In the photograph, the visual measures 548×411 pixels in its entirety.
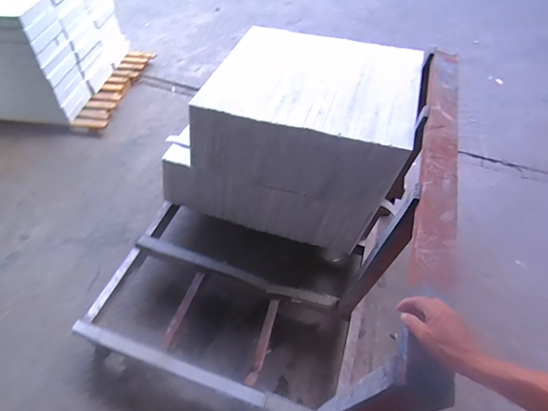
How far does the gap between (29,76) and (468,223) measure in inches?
109.23

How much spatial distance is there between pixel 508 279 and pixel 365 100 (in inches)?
47.95

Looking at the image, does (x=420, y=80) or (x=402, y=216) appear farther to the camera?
(x=420, y=80)

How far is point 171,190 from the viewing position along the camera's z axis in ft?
5.271

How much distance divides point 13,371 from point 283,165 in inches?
53.69

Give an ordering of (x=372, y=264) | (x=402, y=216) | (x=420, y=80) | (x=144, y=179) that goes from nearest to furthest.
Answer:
(x=402, y=216)
(x=372, y=264)
(x=420, y=80)
(x=144, y=179)

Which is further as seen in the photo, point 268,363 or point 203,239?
point 203,239

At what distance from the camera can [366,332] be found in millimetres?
1430

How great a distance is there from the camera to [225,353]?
1.340 m

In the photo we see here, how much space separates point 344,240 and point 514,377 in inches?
38.36

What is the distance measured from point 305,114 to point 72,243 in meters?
1.427

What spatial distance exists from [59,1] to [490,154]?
9.887 ft

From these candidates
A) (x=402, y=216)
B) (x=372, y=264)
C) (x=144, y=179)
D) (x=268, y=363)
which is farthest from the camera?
(x=144, y=179)

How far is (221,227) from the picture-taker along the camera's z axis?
1.736 meters

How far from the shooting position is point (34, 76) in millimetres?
2157

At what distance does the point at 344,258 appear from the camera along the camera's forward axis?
1.688 metres

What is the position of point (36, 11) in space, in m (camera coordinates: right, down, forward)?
(-1.385, -1.132, 2.022)

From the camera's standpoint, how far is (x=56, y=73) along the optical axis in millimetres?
2216

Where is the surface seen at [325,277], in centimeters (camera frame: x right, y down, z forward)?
(25.8, 36.1, 173.8)

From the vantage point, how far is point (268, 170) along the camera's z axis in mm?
1265

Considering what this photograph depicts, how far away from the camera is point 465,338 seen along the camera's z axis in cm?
51.2

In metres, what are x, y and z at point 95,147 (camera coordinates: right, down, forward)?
(-1.175, -0.381, 2.284)
